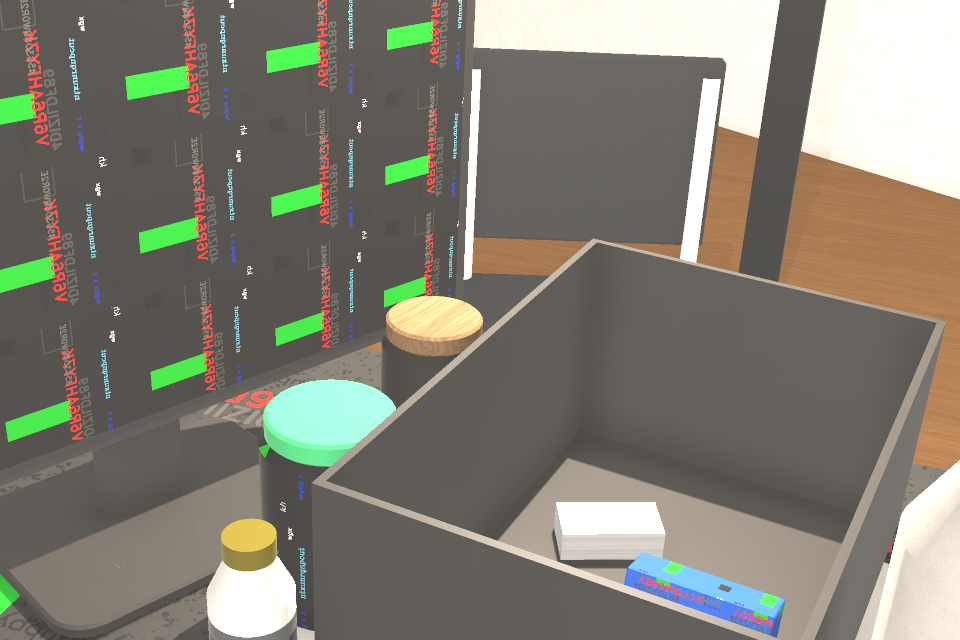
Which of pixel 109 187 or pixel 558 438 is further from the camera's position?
pixel 558 438

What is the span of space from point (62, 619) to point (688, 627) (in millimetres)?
417

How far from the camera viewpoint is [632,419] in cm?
100.0

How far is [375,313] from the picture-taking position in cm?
97.2

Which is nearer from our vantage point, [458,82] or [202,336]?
[202,336]

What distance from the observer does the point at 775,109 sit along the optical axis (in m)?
2.823

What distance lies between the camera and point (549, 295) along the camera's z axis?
888mm

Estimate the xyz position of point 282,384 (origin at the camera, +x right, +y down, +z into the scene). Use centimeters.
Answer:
(-16.9, 5.5, 107.9)

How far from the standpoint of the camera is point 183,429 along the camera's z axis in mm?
989

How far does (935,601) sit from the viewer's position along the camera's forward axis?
50.8 centimetres

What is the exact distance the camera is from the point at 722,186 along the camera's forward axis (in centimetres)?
390.4

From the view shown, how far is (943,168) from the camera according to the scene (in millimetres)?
3903

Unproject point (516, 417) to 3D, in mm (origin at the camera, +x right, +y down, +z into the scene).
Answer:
(26, 69, 889)

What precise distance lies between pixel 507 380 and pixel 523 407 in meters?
0.048

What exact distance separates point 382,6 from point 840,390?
0.423 meters

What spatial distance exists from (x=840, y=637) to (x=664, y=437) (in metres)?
0.310

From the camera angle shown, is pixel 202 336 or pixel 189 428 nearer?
pixel 202 336

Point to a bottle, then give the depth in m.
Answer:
(251,587), 0.682 m
